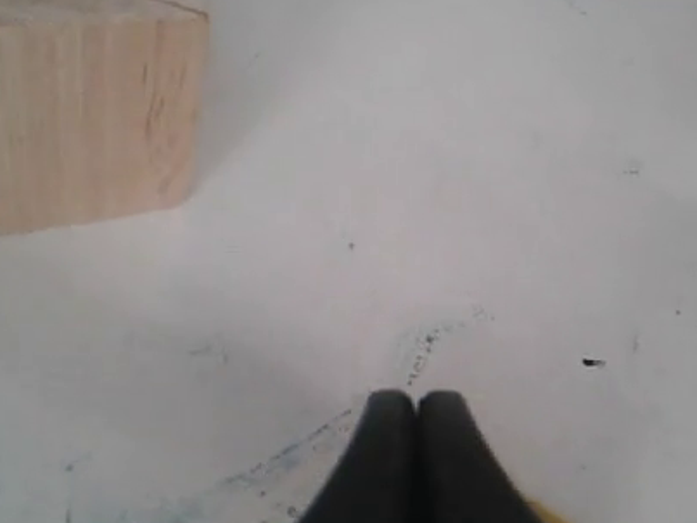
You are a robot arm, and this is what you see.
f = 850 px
range to pixel x=111, y=144: 180 mm
pixel x=377, y=23 depth value: 252 mm
larger camera distance pixel x=44, y=260 or pixel x=343, y=89: Pixel x=343, y=89
estimated depth of pixel x=298, y=206: 209 mm
Distance (pixel x=493, y=265, pixel x=298, y=206): 51 mm
spatial distance pixel x=639, y=397 to pixel x=377, y=23: 130 mm
pixel x=639, y=397 depth: 199 mm
estimated depth of pixel x=493, y=265: 212 mm
